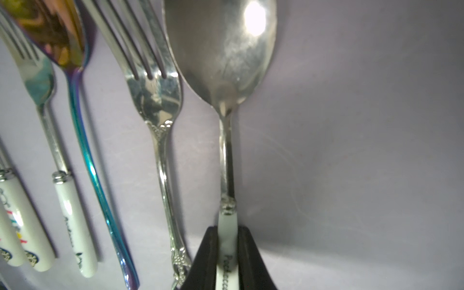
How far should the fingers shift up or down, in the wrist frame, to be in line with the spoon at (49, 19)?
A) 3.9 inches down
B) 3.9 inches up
B
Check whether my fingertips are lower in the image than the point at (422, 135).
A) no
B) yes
B
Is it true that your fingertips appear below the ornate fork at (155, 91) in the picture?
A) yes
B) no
A
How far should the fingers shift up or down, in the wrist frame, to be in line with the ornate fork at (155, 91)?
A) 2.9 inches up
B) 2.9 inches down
A
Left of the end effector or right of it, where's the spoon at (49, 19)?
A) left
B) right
A
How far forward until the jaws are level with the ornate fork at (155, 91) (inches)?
0.7 inches
